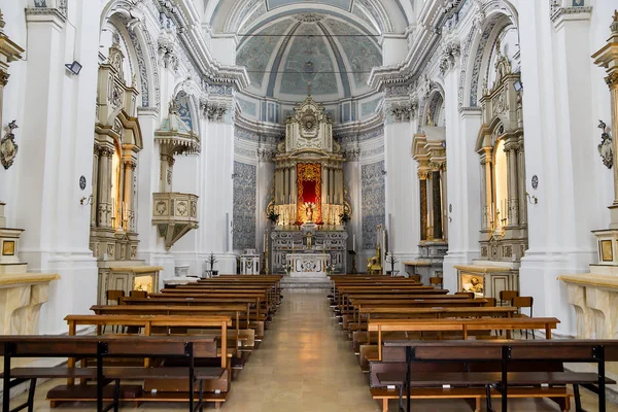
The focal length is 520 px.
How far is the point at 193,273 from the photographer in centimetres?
1708

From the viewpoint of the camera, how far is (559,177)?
769 centimetres

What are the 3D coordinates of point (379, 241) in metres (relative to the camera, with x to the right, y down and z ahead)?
(2.95, 1.48, 21.75)

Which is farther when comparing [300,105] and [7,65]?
[300,105]

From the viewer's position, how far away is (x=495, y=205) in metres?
11.9

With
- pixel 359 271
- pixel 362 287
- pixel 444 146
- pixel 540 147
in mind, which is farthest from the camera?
pixel 359 271

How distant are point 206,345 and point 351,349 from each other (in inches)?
140

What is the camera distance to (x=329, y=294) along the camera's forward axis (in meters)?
15.2

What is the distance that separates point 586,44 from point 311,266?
46.6 ft

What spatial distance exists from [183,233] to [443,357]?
1096cm

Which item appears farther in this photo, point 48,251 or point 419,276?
point 419,276

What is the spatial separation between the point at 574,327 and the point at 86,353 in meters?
6.26

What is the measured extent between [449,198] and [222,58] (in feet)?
36.1

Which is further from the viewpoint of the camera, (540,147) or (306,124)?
(306,124)

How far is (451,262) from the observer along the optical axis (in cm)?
1330

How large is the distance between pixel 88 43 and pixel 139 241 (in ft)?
17.9

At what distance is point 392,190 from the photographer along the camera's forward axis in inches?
781

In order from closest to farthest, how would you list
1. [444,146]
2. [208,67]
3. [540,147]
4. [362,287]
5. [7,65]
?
[7,65] → [540,147] → [362,287] → [444,146] → [208,67]

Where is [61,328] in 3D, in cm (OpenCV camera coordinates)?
(-344, 169, 723)

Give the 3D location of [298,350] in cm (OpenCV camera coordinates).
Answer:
(-15, 200, 718)

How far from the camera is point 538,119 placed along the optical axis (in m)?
8.15

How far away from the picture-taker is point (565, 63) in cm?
755

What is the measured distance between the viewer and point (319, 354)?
6.91m
